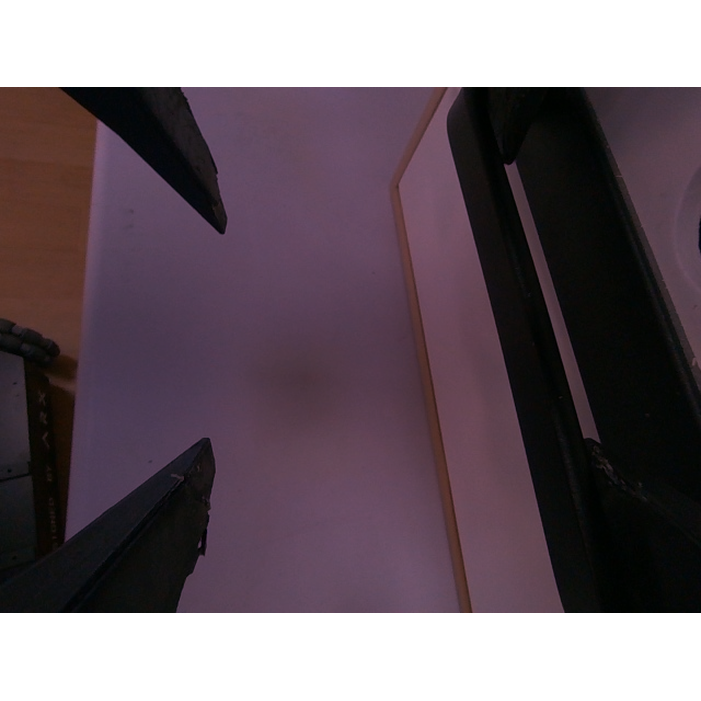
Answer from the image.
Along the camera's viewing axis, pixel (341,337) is 26.8 cm out.
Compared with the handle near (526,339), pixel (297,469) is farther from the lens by 13.6 cm.
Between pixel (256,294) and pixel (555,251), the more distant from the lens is pixel (256,294).
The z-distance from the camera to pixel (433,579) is 23.3 cm.
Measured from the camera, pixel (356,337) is 27.0 cm away.
